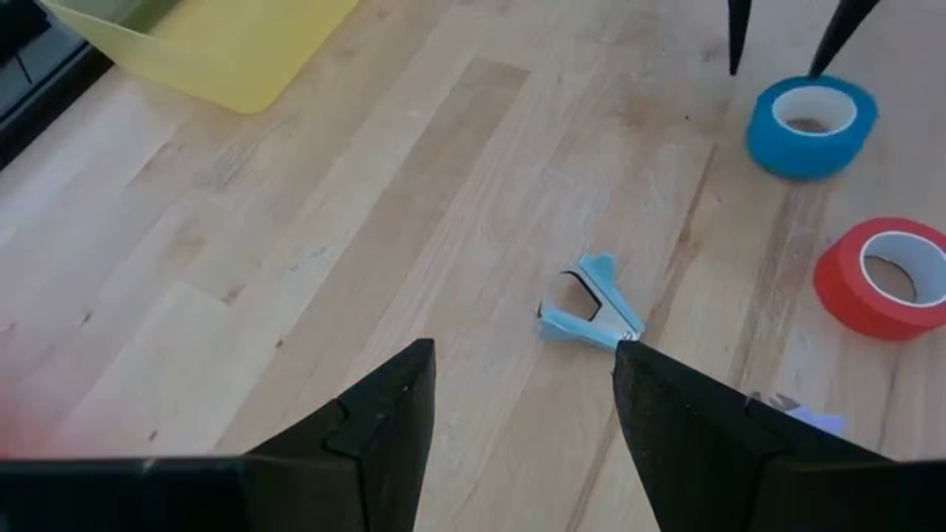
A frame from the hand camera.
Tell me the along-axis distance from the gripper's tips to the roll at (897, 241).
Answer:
It's 0.141 m.
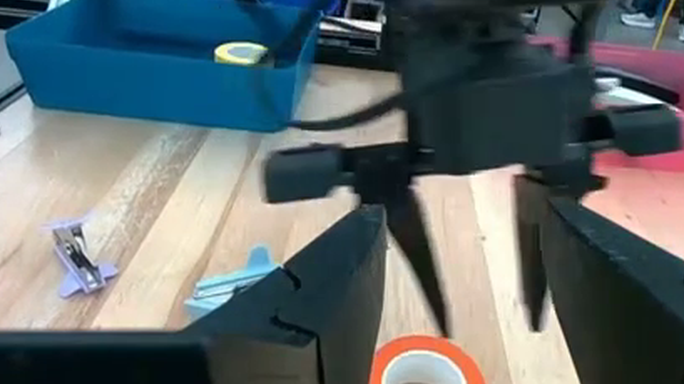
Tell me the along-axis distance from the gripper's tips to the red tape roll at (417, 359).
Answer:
It's 0.128 m.
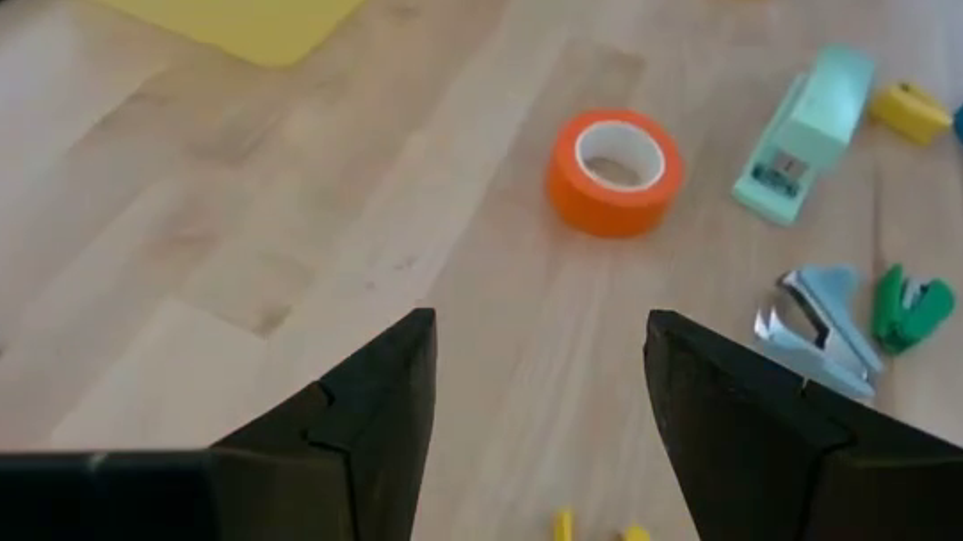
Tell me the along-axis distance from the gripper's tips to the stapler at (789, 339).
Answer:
It's 0.096 m.
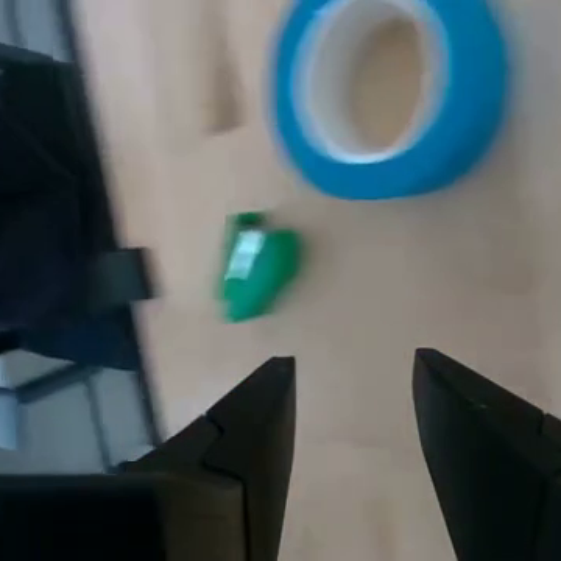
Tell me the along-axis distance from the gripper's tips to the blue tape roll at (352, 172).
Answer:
It's 0.039 m.
